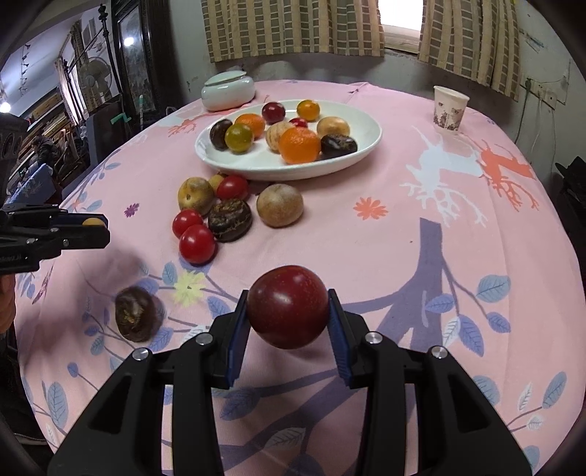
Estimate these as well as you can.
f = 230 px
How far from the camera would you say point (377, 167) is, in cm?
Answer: 24.9cm.
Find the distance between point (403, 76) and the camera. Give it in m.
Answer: Roughly 0.714m from the viewpoint.
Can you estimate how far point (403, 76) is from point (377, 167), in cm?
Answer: About 88.9cm apart.
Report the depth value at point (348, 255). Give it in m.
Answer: The depth is 0.174m.
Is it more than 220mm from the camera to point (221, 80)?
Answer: yes
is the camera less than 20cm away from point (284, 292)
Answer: yes
